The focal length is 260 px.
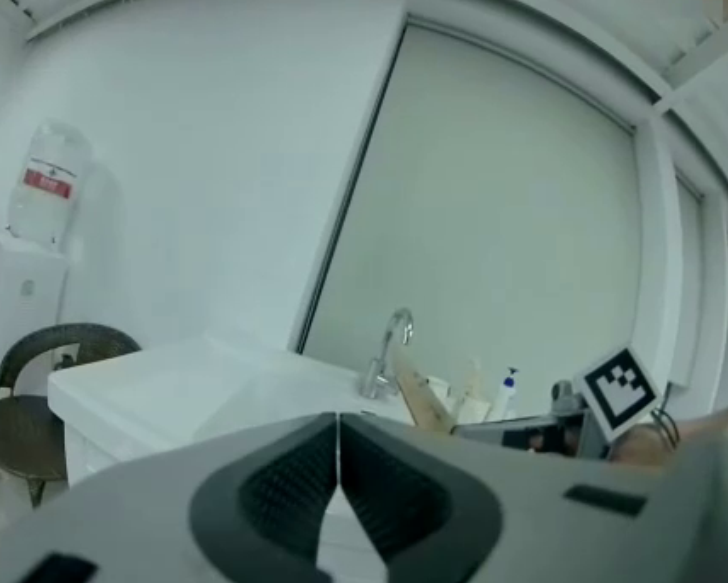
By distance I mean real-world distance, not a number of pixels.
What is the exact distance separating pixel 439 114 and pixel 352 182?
0.512 metres

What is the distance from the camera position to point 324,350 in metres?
0.860

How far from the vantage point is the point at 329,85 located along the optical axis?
0.751 m

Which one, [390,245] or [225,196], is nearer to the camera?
[225,196]

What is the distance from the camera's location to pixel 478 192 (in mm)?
941

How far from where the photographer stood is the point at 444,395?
2.153ft

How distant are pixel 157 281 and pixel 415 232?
90.6 cm

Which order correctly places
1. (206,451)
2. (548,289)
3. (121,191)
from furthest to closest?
(548,289) → (121,191) → (206,451)

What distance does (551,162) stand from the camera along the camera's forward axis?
986 millimetres

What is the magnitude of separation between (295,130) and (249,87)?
29.1cm

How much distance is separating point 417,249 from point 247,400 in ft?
2.356

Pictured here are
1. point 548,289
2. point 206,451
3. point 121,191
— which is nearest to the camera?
point 206,451

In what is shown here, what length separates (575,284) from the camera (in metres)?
0.957

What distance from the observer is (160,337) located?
67.8 centimetres

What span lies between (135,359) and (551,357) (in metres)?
1.326

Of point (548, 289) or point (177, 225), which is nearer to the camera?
point (177, 225)

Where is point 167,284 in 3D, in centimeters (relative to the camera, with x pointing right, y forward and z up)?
(-62.5, 68.7, 2.0)

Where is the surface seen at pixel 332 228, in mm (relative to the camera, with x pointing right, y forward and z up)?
(-104, 834, 211)

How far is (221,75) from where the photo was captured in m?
0.729

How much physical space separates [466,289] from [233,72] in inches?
48.23

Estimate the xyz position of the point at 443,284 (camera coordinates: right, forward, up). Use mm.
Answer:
(284, 907, 24)

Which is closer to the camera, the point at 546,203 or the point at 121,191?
the point at 121,191

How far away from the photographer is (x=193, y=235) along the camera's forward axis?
699mm
